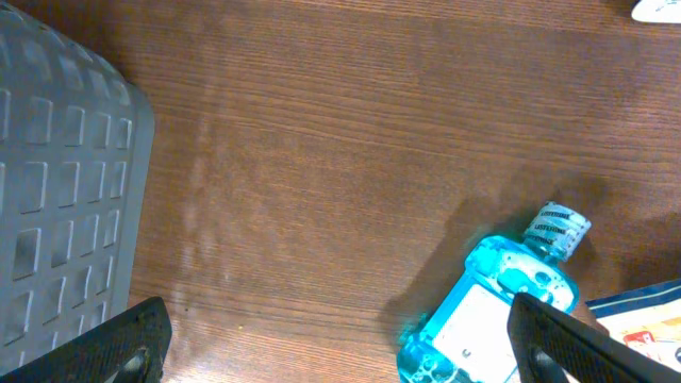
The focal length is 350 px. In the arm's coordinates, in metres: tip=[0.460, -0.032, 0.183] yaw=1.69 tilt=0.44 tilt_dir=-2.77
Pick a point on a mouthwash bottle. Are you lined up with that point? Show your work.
Mouthwash bottle: at (458, 351)
Spot straight below the gripper: (366, 225)
Error right in the image ≈ 0.069 m
Error up in the image ≈ -0.086 m
Image right, in the arm's axes = (cos(yaw), sin(yaw)) = (cos(1.69), sin(1.69)) = (-0.119, 0.993)
Image up, in the arm's axes = (-sin(yaw), cos(yaw)) = (-0.993, -0.119)
Move = error right × image right + error up × image up = 0.069 × (-0.119, 0.993) + (-0.086) × (-0.993, -0.119) = (0.077, 0.079) m
Target = tip + move = (0.460, -0.032) + (0.077, 0.079) = (0.537, 0.047) m
Distance to move = √(0.077² + 0.079²) = 0.110 m
Lined up (within 0.02 m)? 0.110 ≥ 0.02, so no
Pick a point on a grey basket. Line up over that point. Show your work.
Grey basket: at (77, 116)
Spot straight below the gripper: (366, 225)
Error right in the image ≈ -0.177 m
Error up in the image ≈ 0.075 m
Image right, in the arm's axes = (cos(yaw), sin(yaw)) = (cos(1.69), sin(1.69)) = (-0.119, 0.993)
Image up, in the arm's axes = (-sin(yaw), cos(yaw)) = (-0.993, -0.119)
Move = error right × image right + error up × image up = -0.177 × (-0.119, 0.993) + 0.075 × (-0.993, -0.119) = (-0.053, -0.185) m
Target = tip + move = (0.460, -0.032) + (-0.053, -0.185) = (0.407, -0.217) m
Distance to move = √((-0.053)² + (-0.185)²) = 0.192 m
Lined up before the move (within 0.02 m)? 0.192 ≥ 0.02, so no
